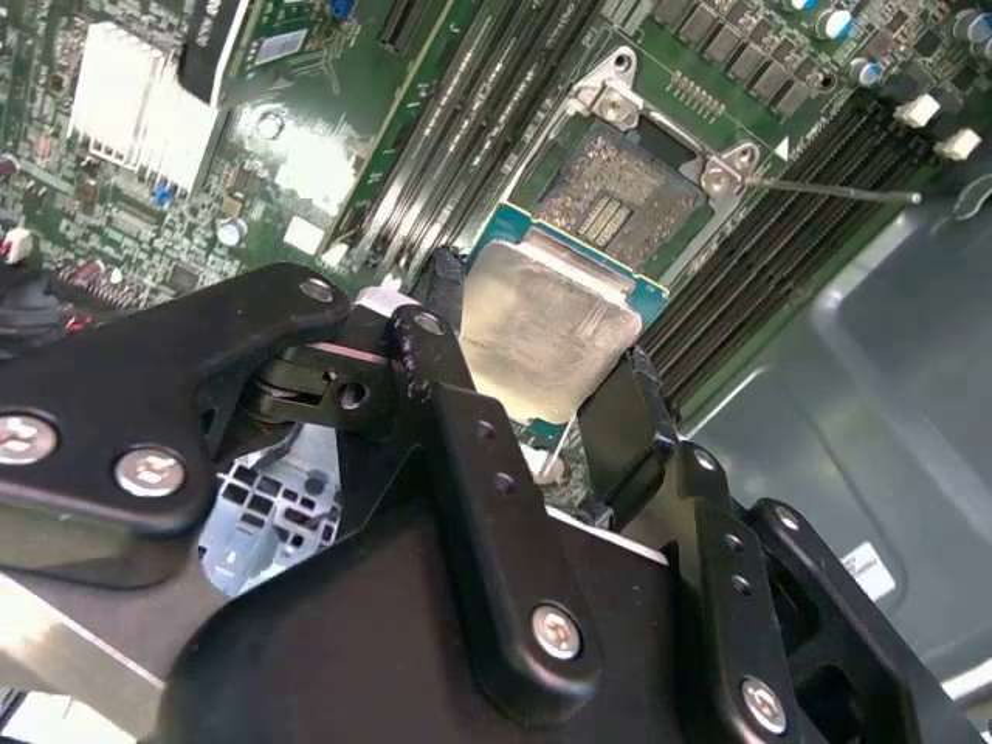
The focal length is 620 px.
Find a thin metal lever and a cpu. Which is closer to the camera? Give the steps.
Thin metal lever: at (845, 192), depth ≈ 21.8 cm
Cpu: at (546, 307), depth ≈ 14.0 cm
Compare the depths: 14.0 < 21.8
Answer: cpu
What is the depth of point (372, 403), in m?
0.11
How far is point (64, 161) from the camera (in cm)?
22.8
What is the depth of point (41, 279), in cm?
25.2
